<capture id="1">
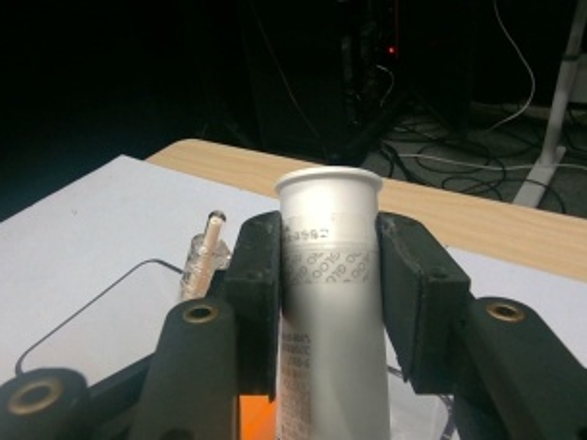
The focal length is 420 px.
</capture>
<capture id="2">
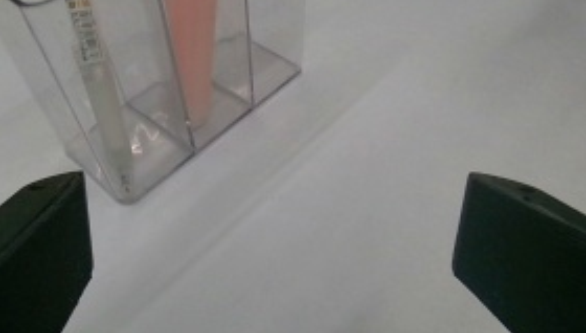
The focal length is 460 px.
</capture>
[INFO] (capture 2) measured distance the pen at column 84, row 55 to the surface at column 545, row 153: 20.3 cm
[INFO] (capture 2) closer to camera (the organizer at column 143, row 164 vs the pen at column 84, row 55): the pen
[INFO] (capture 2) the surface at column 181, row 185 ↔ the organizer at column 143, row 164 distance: 2.3 cm
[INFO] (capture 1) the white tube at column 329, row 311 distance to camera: 8.7 cm
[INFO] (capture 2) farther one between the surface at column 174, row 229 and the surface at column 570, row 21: the surface at column 570, row 21
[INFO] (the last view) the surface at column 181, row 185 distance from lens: 21.1 cm
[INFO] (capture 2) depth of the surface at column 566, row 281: 8.1 cm
